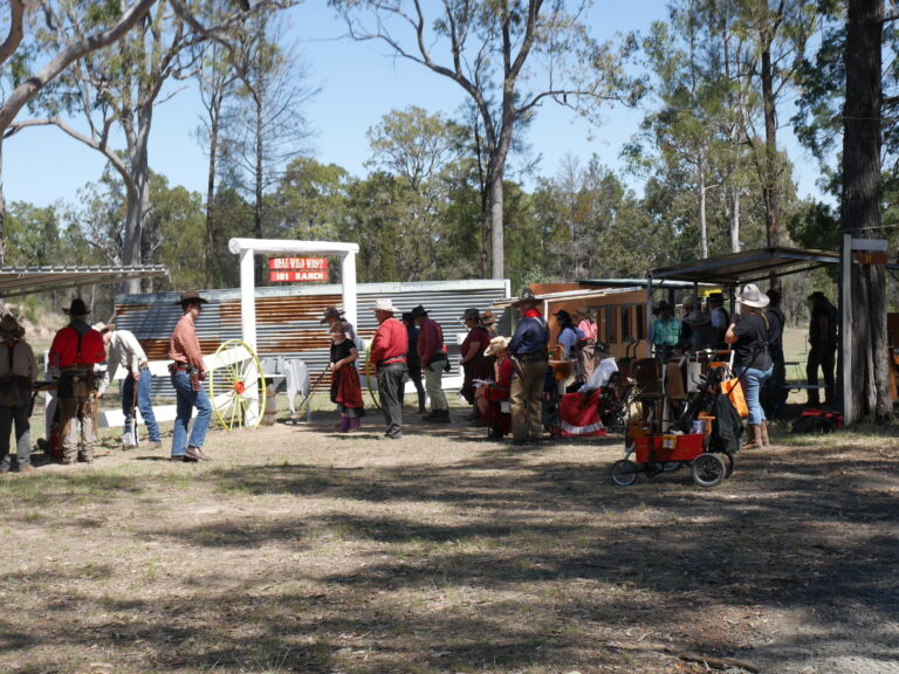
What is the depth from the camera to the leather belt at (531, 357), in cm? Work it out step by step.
Edges: (517, 356), (548, 356)
Physical size across the view ≈ 38.2 cm
Size in pixels = 548 − 517 = 31 px
Focal length ≈ 1610 px
Depth = focal length × physical size ÷ size in pixels = 1610 × 38.2 ÷ 31 = 1983.9 cm
